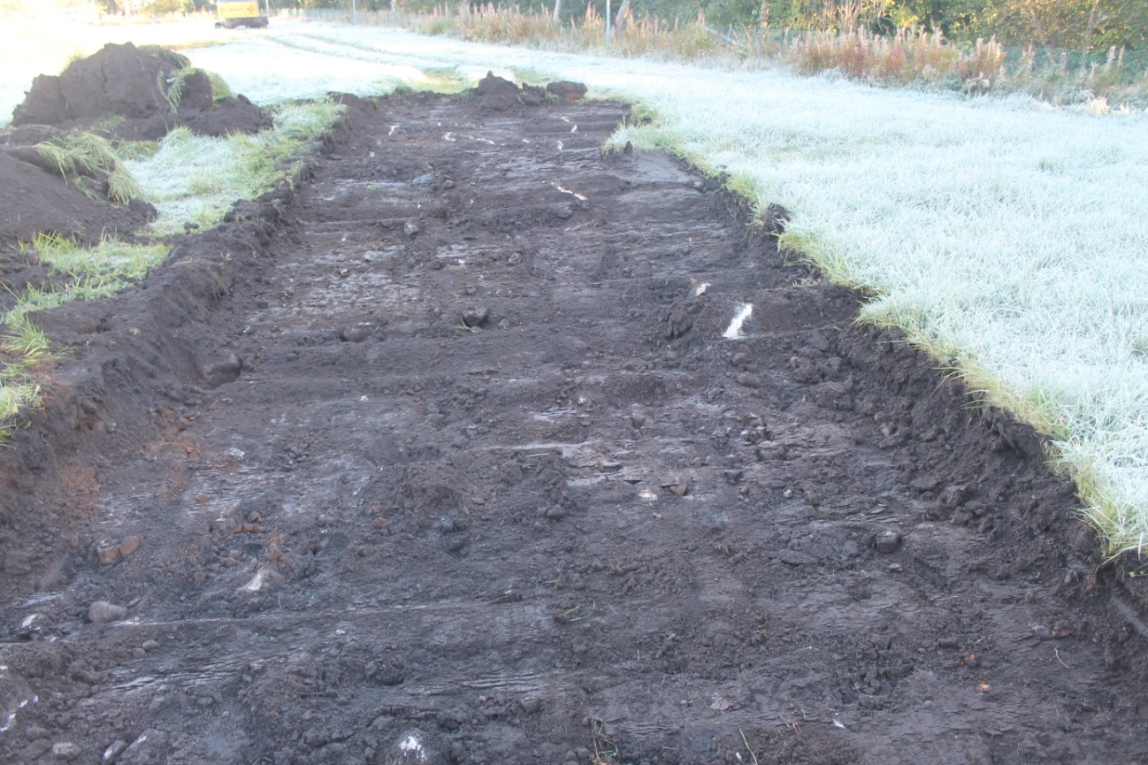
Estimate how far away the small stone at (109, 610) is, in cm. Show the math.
Edges: (87, 611), (127, 611)
Physical size ≈ 13.2 cm
Size in pixels = 127 - 87 = 40 px
Focal length ≈ 770 px
Distance from the camera = focal length × physical size / size in pixels = 770 × 13.2 / 40 = 254.1 cm
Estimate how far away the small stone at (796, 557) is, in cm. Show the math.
Edges: (776, 555), (817, 561)
Physical size ≈ 14.5 cm
Size in pixels = √((817 - 776)² + (561 - 555)²) = 41 px
Distance from the camera = focal length × physical size / size in pixels = 770 × 14.5 / 41 = 272.3 cm
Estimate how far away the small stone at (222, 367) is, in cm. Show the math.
Edges: (206, 379), (241, 360)
Physical size ≈ 21.6 cm
Size in pixels = √((241 - 206)² + (379 - 360)²) = 40 px
Distance from the camera = focal length × physical size / size in pixels = 770 × 21.6 / 40 = 415.8 cm
